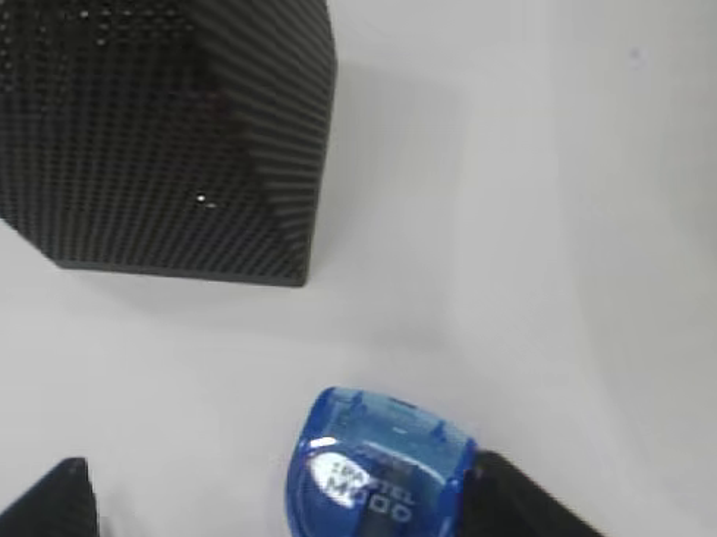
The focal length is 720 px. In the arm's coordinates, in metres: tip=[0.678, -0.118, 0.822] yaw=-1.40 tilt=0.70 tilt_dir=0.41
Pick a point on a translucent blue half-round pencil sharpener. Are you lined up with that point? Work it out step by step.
Translucent blue half-round pencil sharpener: pixel (376, 489)
Spot straight below the gripper: (300, 482)
Gap right in the picture ≈ 0.016 m
Gap up in the picture ≈ -0.002 m
Picture right, in the arm's axes = (cos(yaw), sin(yaw)) = (cos(-1.40), sin(-1.40)) = (0.170, -0.985)
Picture up, in the arm's axes = (-sin(yaw), cos(yaw)) = (0.985, 0.170)
Move = gap right × picture right + gap up × picture up = 0.016 × (0.170, -0.985) + (-0.002) × (0.985, 0.170) = (0.001, -0.016) m
Goal = tip + move = (0.678, -0.118) + (0.001, -0.016) = (0.679, -0.134) m
Distance to move = √(0.001² + (-0.016)²) = 0.016 m
Lined up (within 0.02 m)? 0.016 < 0.02, so yes
